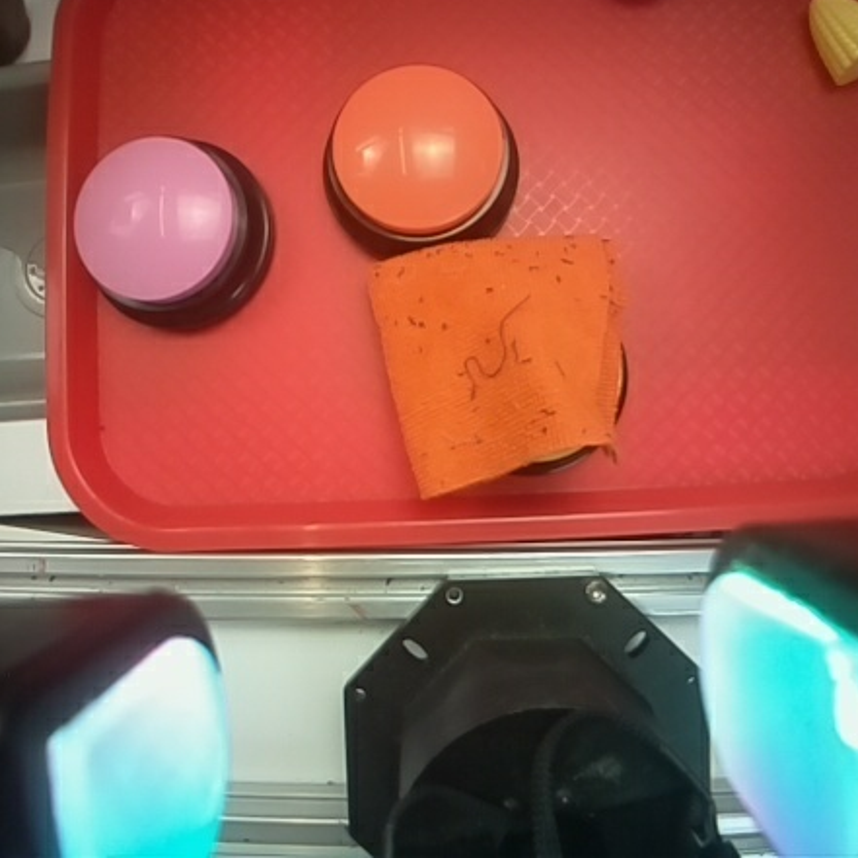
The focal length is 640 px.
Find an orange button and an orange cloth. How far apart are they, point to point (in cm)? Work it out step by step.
Orange button: pixel (423, 152), depth ~ 26.2 cm
Orange cloth: pixel (502, 358), depth ~ 23.3 cm
Difference in the image plane ~ 9.2 cm
Depth difference = 26.2 - 23.3 = 2.9 cm
Distance = sqrt(difference in the image plane**2 + depth difference**2) = sqrt(9.2**2 + 2.9**2) = 9.6 cm
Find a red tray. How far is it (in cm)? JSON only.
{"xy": [792, 316], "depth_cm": 29.6}
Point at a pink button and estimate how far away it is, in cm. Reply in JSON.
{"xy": [164, 224], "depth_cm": 26.5}
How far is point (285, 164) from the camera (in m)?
0.30
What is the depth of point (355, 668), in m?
0.29
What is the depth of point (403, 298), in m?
0.27
